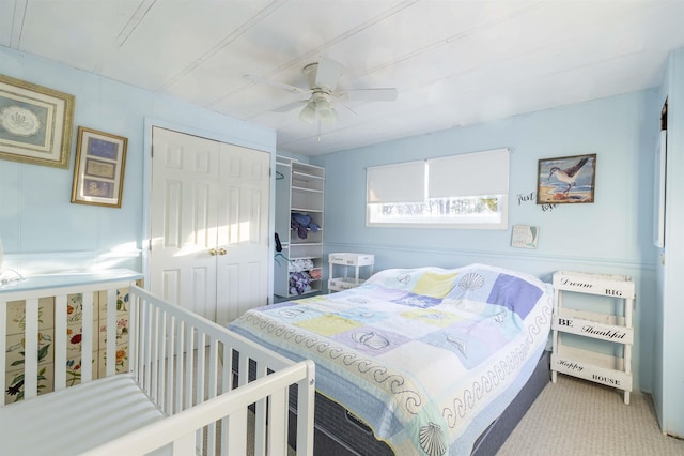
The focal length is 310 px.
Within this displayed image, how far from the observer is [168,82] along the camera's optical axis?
245 cm

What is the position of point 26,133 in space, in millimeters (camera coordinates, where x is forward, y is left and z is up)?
(2049, 2085, 625)

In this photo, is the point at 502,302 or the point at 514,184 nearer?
the point at 502,302

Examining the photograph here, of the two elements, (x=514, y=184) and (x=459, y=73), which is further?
(x=514, y=184)

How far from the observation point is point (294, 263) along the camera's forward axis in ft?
13.5

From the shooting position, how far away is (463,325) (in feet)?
6.40

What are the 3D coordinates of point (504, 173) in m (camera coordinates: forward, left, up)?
(2.97, -1.56, 0.52)

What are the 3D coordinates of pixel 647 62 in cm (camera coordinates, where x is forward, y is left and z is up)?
(199, -196, 106)

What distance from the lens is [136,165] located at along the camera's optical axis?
259 centimetres

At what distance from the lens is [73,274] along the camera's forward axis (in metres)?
2.07

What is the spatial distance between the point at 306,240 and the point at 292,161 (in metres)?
1.18

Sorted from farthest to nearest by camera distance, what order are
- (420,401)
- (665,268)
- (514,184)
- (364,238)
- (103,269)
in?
(364,238) → (514,184) → (103,269) → (665,268) → (420,401)

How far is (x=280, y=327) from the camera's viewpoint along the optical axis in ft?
6.15

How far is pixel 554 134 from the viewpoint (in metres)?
2.72

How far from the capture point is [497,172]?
301 centimetres

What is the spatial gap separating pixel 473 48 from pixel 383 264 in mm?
2561

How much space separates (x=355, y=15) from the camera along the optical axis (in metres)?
1.60

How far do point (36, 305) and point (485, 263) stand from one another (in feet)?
10.8

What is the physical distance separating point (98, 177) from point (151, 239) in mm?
607

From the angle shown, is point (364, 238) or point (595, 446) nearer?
point (595, 446)

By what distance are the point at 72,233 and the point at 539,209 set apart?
3.78m

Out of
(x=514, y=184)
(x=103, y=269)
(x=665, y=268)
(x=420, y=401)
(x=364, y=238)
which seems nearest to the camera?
(x=420, y=401)

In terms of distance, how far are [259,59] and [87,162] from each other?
1504mm
